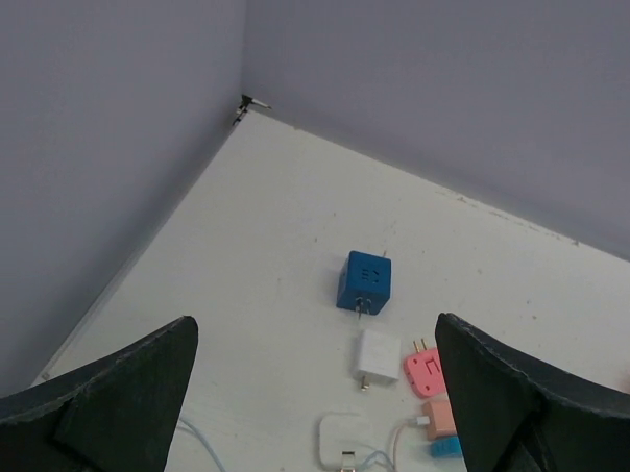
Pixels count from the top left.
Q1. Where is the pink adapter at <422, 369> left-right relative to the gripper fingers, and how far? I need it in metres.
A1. 0.115 m right.

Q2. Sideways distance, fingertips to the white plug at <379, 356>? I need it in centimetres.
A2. 5.7 cm right.

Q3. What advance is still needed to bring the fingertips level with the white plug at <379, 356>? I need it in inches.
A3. 6.2 in.

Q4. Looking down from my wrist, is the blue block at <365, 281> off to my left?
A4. No.

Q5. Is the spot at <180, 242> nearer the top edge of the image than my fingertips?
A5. Yes.

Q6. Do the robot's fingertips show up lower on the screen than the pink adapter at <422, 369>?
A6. No.

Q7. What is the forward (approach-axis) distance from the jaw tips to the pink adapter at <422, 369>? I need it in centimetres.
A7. 15.5 cm.

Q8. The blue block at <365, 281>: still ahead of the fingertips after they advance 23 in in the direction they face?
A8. No.

